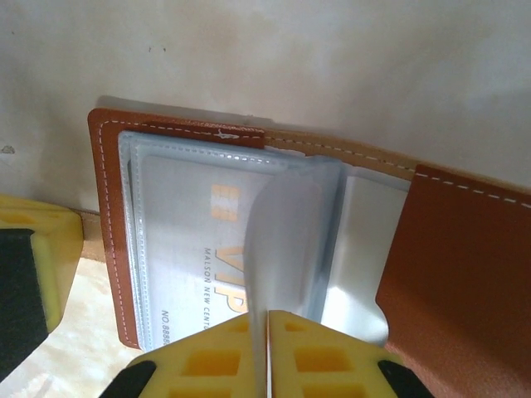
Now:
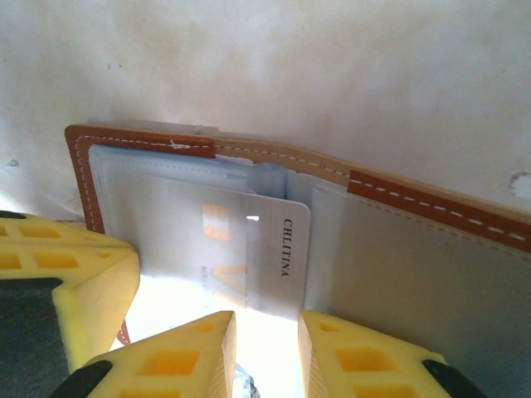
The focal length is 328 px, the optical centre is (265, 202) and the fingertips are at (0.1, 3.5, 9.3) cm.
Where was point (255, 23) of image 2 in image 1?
[323, 19]
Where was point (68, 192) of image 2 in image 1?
[77, 183]
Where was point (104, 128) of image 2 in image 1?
[139, 113]
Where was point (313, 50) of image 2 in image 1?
[379, 50]
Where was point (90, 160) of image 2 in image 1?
[120, 147]
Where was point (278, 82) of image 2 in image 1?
[340, 77]
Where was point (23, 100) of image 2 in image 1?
[33, 79]
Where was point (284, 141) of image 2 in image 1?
[341, 135]
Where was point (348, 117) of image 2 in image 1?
[405, 115]
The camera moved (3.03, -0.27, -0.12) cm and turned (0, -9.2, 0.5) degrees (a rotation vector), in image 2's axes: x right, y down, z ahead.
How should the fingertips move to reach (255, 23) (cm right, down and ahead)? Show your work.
Match in image 1: (323, 19)
Lens distortion: small
With the camera's turn undone = (323, 19) rotated by (0, 9.2, -0.5) degrees = (378, 10)
Parallax in x = 378 − 255 = 123 px
Pixels from centre = 378 − 265 = 113 px
Depth = (focal length × move right − pixels from centre × move ahead) ÷ parallax = (328 × 3.03 − 113 × (-0.12)) ÷ 123 = (993.84 − (-13.56)) ÷ 123 = 1007.4 ÷ 123 = 8.2 cm
Right of the camera = (x − centre x) × depth ÷ focal length = (255 − 265) × 8.2 ÷ 328 = -0.2 cm
Down from the camera = (y − centre y) × depth ÷ focal length = (23 − 202) × 8.2 ÷ 328 = -4.5 cm
Offset = (right, down, depth) − fingertips = (-0.2, -4.5, 8.2) − (0.1, 3.5, 9.3) = (-0.3, -8.0, -1.1) cm
Between the fingers? no
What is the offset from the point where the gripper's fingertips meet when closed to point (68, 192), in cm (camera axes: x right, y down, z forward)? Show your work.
Match in image 1: (77, 183)
Lens distortion: small
With the camera's turn undone = (77, 183) rotated by (0, 9.2, -0.5) degrees = (141, 186)
Parallax in x = 141 − 68 = 73 px
Pixels from centre = 141 − 265 = -124 px
Depth = (focal length × move right − pixels from centre × move ahead) ÷ parallax = (328 × 3.03 − (-124) × (-0.12)) ÷ 73 = (993.84 − 14.88) ÷ 73 = 978.96 ÷ 73 = 13.4 cm
Right of the camera ≈ -8.2 cm
Down from the camera ≈ -0.4 cm
Offset = (right, down, depth) − fingertips = (-8.2, -0.4, 13.4) − (0.1, 3.5, 9.3) = (-8.3, -3.9, 4.1) cm
Between the fingers? no
